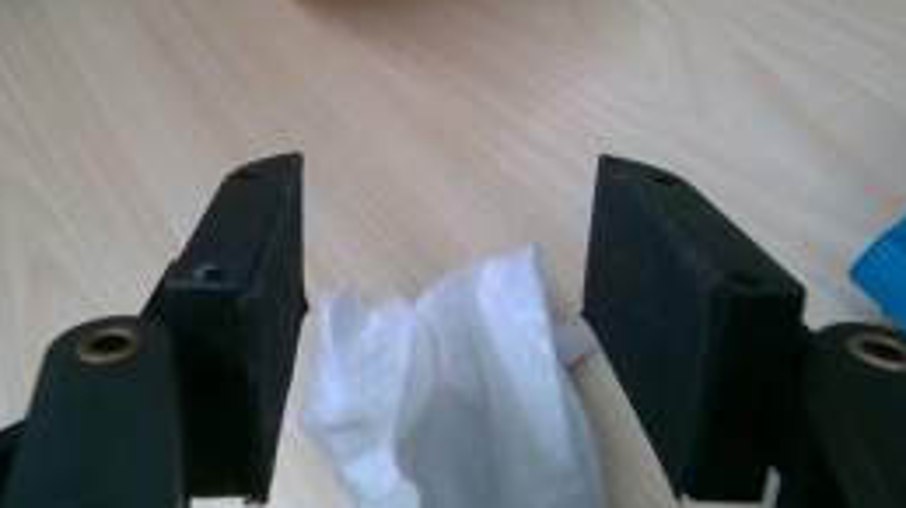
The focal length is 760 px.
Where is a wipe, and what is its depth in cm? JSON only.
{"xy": [442, 415], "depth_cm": 14.6}
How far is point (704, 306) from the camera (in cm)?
7.0
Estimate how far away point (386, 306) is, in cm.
16.1
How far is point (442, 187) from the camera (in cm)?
19.8
